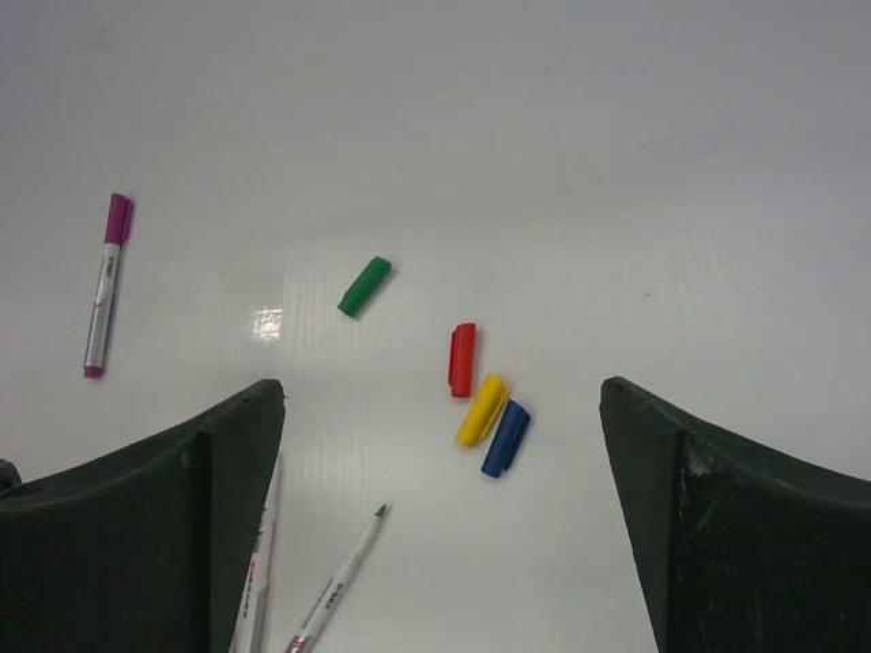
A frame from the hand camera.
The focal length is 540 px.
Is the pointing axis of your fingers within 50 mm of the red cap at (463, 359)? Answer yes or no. no
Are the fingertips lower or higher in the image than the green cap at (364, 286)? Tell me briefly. The fingertips are lower in the image.
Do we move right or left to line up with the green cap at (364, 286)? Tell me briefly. Confirmed: left.
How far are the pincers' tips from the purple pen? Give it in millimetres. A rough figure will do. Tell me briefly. 341 mm from the fingertips.
